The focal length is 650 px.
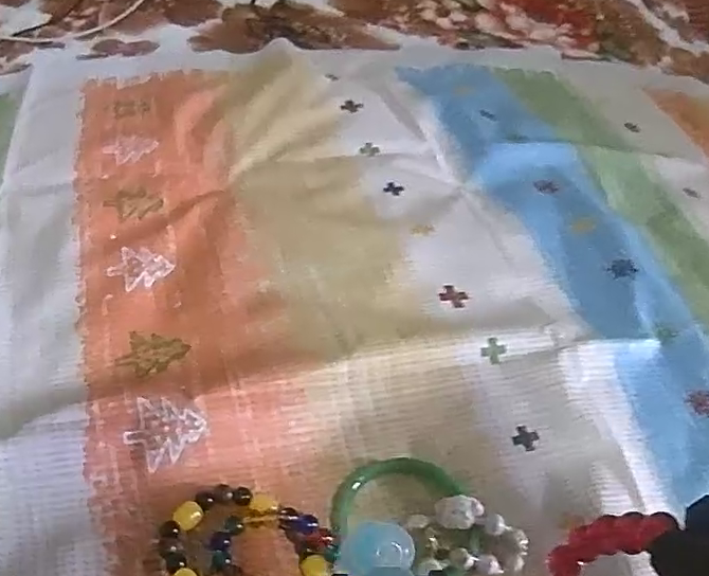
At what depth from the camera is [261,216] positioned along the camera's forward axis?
0.45 metres

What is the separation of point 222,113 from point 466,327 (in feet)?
0.95

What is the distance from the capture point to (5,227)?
0.41 metres

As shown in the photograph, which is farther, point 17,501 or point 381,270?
point 381,270

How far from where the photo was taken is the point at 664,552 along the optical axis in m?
0.15

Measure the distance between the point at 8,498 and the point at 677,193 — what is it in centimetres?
61.3

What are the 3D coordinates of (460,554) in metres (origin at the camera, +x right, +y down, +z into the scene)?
(0.051, 0.125, 0.287)

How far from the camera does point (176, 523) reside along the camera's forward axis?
28.4cm

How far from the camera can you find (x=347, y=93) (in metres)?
0.58

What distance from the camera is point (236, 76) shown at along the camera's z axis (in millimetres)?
594

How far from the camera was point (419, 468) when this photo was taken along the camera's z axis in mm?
325

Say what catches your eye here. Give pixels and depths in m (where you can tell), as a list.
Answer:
- striped cloth [185,215]: 0.444 m
- green bangle [392,470]
- multicoloured bead bracelet [239,565]
- pale charm bracelet [474,542]

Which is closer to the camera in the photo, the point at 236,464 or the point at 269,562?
the point at 269,562

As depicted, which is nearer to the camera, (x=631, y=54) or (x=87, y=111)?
(x=87, y=111)

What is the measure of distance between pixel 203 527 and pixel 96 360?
0.399 ft

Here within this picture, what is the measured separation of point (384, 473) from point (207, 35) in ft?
1.75

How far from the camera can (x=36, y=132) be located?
49.6 cm

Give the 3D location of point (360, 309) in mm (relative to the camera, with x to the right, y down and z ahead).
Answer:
(4, 13, 396)
